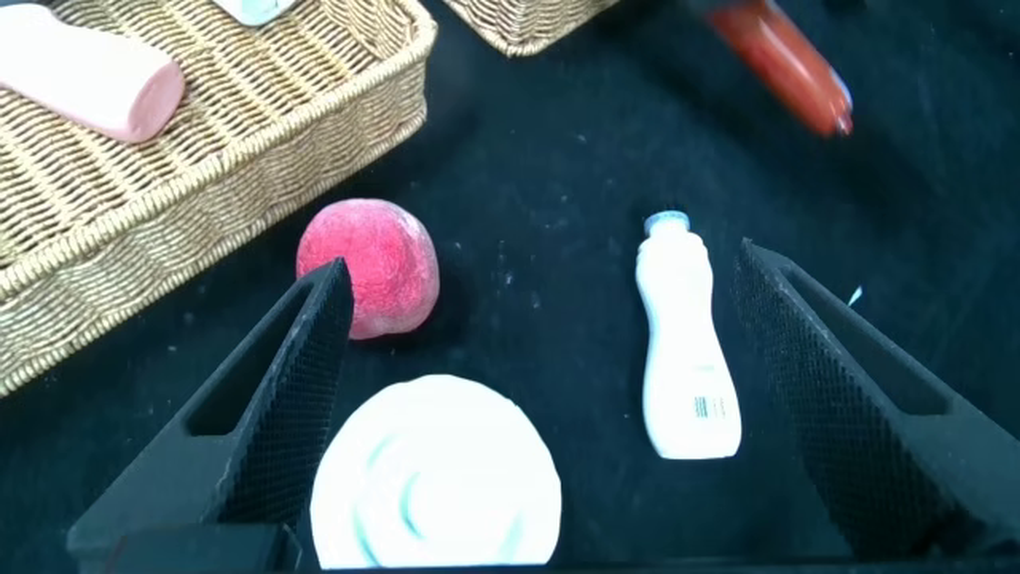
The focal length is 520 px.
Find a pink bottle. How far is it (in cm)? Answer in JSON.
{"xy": [93, 74], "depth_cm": 25.8}
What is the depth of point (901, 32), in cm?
45.5
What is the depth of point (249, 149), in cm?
23.1
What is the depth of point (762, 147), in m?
0.374
